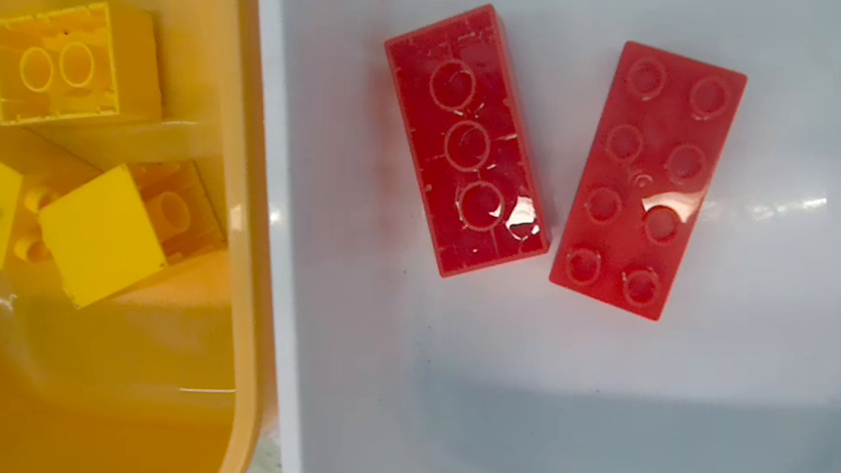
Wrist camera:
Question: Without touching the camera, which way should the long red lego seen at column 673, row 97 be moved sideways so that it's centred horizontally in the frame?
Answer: Left.

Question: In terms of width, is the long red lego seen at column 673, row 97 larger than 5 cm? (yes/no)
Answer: No.

